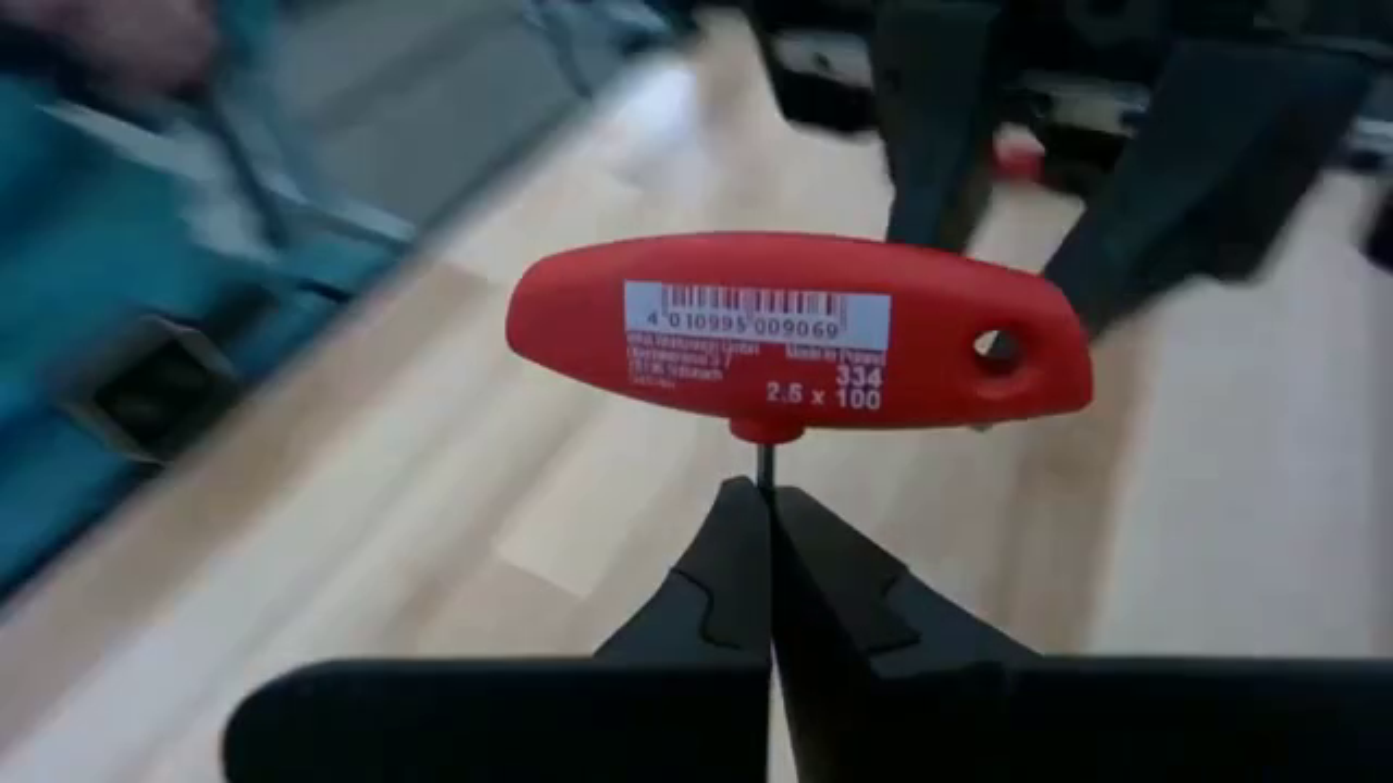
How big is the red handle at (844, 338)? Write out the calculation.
Actual size ~ 7.5 cm
Endpoints: (508, 338), (1085, 338)
Size in pixels = 1085 - 508 = 577 px
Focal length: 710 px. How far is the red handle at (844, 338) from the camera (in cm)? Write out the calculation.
Depth = focal length * actual size / size in pixels = 710 * 7.5 / 577 = 9.2 cm
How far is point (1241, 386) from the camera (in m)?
0.247
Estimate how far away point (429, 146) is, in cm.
184.0
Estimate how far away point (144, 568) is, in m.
0.249
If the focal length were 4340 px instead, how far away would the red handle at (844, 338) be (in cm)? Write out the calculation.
Depth = focal length * actual size / size in pixels = 4340 * 7.5 / 577 = 56.4 cm
